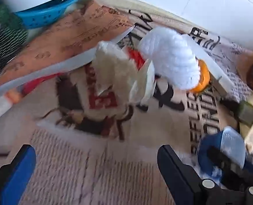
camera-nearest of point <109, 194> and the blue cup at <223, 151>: Point <109, 194>
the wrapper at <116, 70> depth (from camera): 18.2 centimetres
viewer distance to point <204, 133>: 24.4 centimetres
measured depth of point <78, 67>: 23.5 centimetres
